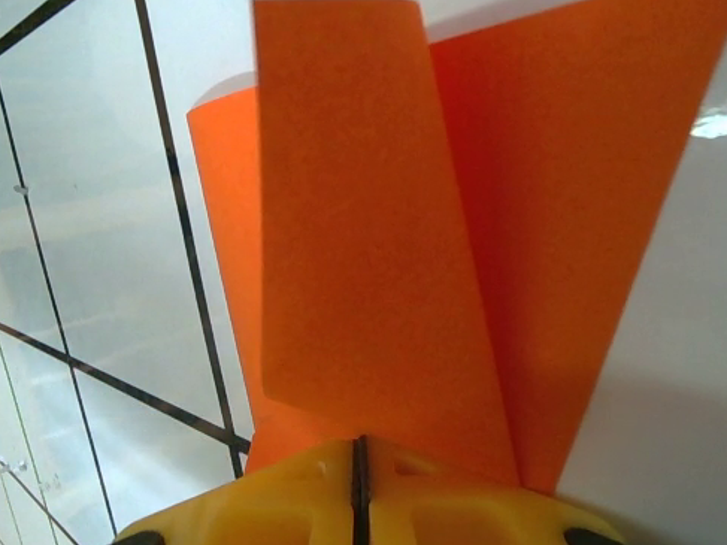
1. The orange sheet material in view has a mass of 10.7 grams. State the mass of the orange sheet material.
10.7 grams
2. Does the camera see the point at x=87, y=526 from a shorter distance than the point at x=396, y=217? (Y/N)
N
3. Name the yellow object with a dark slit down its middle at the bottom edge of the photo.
The robot's gripper
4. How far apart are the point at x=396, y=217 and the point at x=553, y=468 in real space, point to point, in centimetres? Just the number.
3.5
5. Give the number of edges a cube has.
12 edges
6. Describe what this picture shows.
A close-up view of folded or overlapping orange sheets on a glossy white surface, with a yellow gripper at the bottom and dark lines on a pale surface to the left.
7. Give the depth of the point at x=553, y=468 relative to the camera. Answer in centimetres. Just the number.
7.2
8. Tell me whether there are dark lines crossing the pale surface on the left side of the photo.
Yes, dark lines cross the pale surface on the left.
